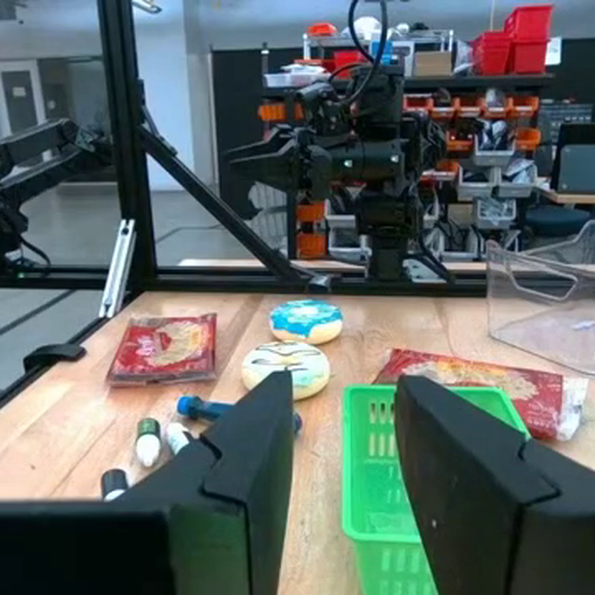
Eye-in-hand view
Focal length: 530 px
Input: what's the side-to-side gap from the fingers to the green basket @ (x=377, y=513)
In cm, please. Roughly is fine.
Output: right: 4
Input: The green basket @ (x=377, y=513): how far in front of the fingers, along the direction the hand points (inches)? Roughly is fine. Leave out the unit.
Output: 7
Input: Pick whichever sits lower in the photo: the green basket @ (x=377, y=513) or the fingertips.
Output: the green basket @ (x=377, y=513)
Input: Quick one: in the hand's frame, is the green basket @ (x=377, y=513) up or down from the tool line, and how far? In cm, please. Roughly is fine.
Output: down: 19
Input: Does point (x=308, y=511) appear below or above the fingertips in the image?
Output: below
